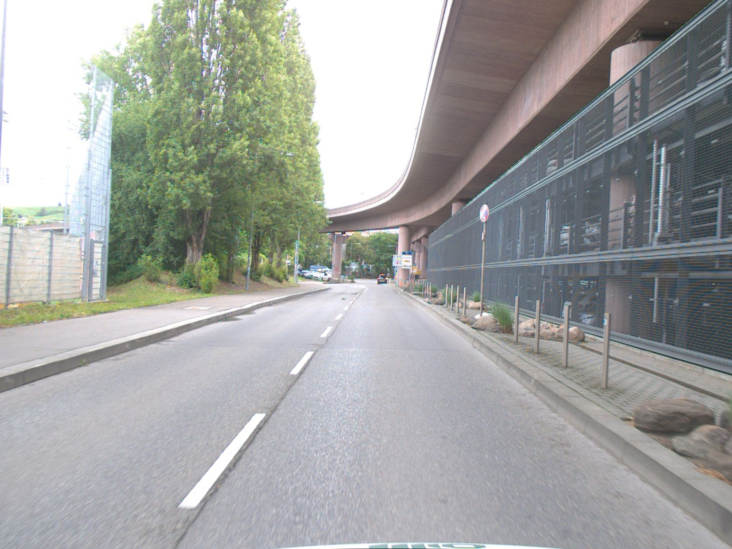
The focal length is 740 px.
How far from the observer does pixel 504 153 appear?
4077 centimetres

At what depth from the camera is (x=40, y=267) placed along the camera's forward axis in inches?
865

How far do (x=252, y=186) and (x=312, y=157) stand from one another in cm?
2855

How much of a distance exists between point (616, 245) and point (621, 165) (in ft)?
5.93

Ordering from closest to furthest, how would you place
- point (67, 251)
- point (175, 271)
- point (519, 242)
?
point (67, 251) → point (519, 242) → point (175, 271)

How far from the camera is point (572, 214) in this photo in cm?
2141

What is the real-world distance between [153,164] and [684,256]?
3301 cm

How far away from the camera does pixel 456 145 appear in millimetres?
54651

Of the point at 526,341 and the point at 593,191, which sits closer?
the point at 526,341

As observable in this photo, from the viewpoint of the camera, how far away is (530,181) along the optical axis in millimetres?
27933

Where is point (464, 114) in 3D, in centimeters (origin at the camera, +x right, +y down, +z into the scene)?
(584, -904, 4364)

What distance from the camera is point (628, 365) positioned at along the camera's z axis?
12.3m

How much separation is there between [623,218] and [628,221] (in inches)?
4.7

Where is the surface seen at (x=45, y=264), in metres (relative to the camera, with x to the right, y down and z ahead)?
(-9.53, -0.27, 22.30)

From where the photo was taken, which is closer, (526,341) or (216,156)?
(526,341)

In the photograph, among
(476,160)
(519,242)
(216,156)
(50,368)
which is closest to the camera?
(50,368)

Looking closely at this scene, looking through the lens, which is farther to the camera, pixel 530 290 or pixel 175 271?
pixel 175 271

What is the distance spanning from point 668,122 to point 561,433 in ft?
31.3

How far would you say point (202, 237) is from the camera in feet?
131

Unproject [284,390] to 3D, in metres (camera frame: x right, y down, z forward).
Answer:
(-1.05, 1.42, 9.57)

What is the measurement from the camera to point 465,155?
58.5 meters

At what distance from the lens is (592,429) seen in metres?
7.11

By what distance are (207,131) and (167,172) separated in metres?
3.17
